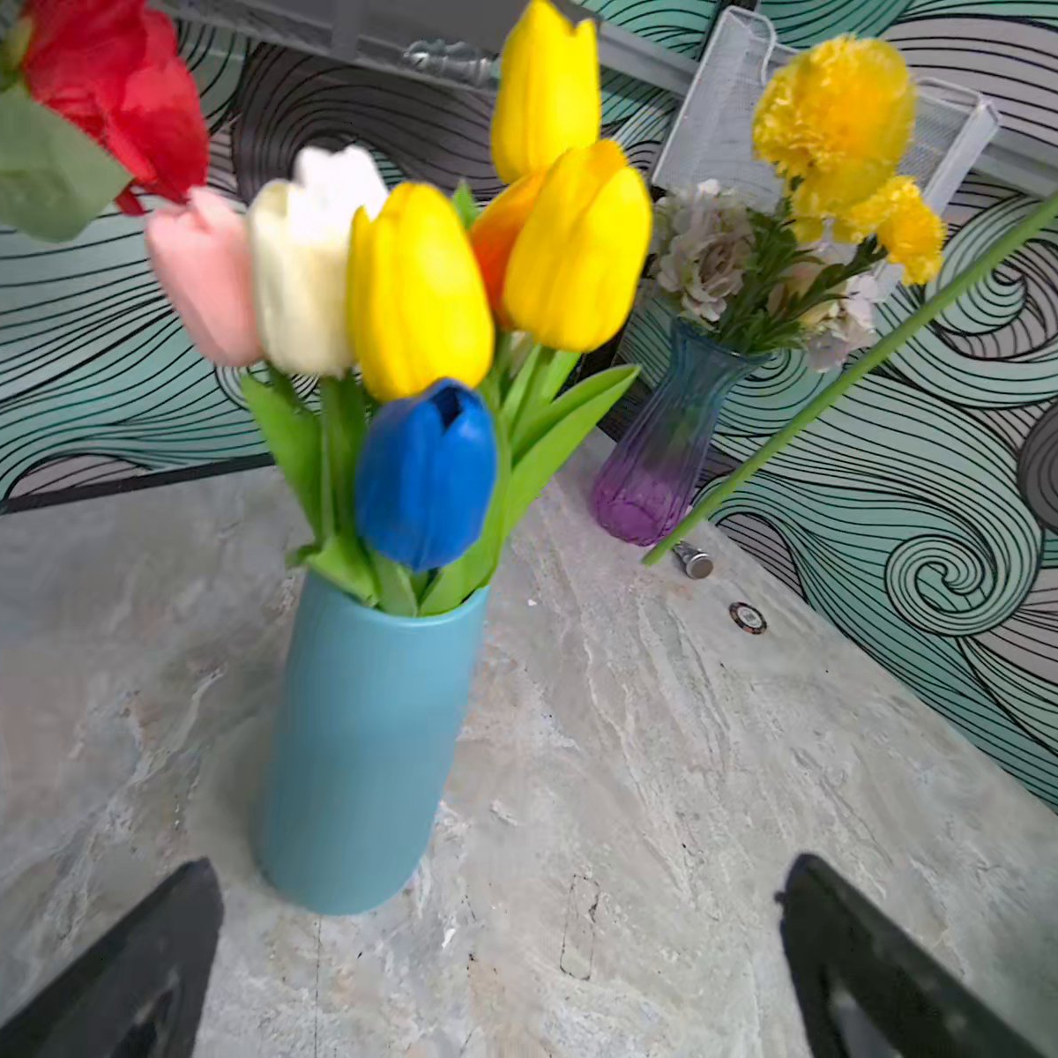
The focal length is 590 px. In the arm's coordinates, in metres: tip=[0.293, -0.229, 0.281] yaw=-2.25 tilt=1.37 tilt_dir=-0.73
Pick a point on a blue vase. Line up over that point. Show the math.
Blue vase: pixel (360, 742)
Spot straight below the gripper: below the picture
Error right in the picture ~ -0.026 m
Error up in the picture ~ 0.101 m
Picture right, in the arm's axes = (cos(yaw), sin(yaw)) = (cos(-2.25), sin(-2.25)) = (-0.628, -0.778)
Picture up, in the arm's axes = (-sin(yaw), cos(yaw)) = (0.778, -0.628)
Move = error right * picture right + error up * picture up = -0.026 * (-0.628, -0.778) + 0.101 * (0.778, -0.628) = (0.095, -0.043) m
Goal = tip + move = (0.293, -0.229) + (0.095, -0.043) = (0.388, -0.272) m
Length of the move = sqrt(0.095**2 + (-0.043)**2) = 0.104 m
Lined up before moving (within 0.02 m)? 0.104 >= 0.02, so no
